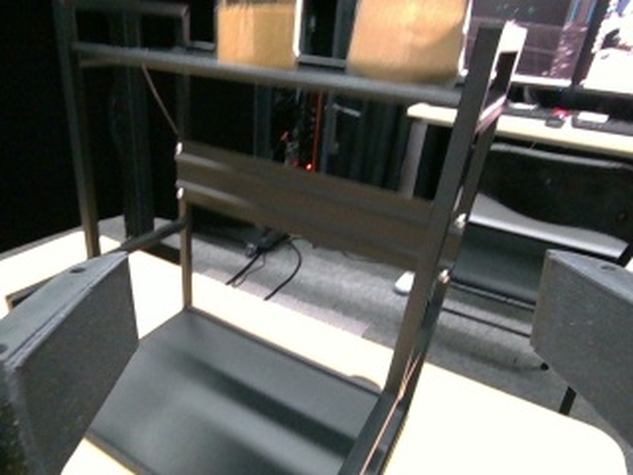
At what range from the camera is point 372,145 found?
2.201 metres

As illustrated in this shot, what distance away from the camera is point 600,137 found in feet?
4.940

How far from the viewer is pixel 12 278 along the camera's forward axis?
46.7cm

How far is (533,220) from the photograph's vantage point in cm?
110.0

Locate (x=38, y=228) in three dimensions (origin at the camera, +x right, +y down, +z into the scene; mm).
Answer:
(-1041, -33, 1544)

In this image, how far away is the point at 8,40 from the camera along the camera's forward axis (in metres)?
1.273

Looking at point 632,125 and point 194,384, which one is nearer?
point 194,384

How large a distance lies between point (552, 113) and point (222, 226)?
1.457 metres

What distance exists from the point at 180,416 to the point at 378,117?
6.548 ft

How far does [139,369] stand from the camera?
0.355 m

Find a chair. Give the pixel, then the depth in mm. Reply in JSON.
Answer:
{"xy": [566, 208], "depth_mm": 1026}

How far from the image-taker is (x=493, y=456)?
1.119 ft

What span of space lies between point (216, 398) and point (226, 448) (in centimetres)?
4.7

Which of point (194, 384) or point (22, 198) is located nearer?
point (194, 384)

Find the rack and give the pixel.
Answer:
(319, 216)

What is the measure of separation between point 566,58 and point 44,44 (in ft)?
6.356

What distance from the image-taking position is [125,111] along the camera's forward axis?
1.423 m

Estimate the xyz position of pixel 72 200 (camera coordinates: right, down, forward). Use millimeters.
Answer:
(-954, -143, 1620)
